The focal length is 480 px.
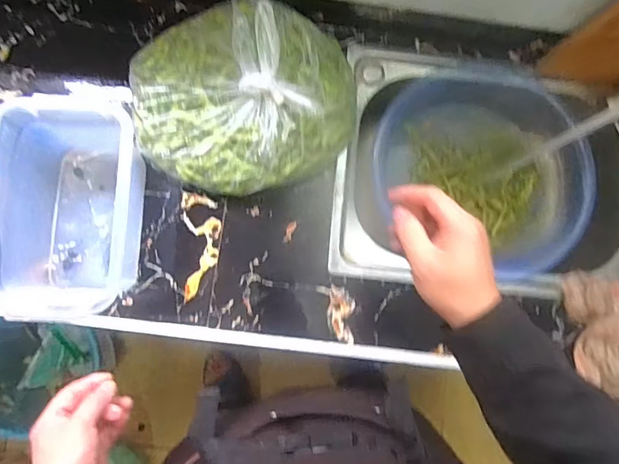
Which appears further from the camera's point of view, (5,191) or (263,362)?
(263,362)

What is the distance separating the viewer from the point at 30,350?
1200mm

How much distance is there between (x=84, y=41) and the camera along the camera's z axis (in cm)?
65.2

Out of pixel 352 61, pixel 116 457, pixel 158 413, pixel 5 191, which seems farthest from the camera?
pixel 158 413

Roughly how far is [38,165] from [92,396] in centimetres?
29.3

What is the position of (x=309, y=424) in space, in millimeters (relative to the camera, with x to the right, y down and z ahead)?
(0, 166, 426)

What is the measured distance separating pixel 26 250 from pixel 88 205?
0.097 metres

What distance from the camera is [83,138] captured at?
24.07 inches

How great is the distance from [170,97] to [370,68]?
29.5 cm

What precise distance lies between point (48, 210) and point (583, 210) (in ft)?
2.431

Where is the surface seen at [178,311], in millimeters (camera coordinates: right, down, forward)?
(-179, 107, 656)

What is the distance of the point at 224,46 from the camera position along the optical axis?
2.020ft

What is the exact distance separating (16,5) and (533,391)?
29.70 inches

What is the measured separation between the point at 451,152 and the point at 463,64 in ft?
0.446

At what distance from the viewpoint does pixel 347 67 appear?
637 millimetres

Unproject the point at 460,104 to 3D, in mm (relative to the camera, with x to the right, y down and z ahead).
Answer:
(239, -203, 761)

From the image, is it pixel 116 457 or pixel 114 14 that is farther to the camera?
pixel 116 457

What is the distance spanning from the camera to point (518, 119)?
743mm

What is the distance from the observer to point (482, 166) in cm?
77.8

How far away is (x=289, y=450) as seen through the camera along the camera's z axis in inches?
15.18

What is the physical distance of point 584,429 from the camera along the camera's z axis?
0.363m

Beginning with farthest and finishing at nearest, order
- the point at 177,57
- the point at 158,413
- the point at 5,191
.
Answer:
the point at 158,413, the point at 177,57, the point at 5,191

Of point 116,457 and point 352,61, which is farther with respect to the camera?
point 116,457
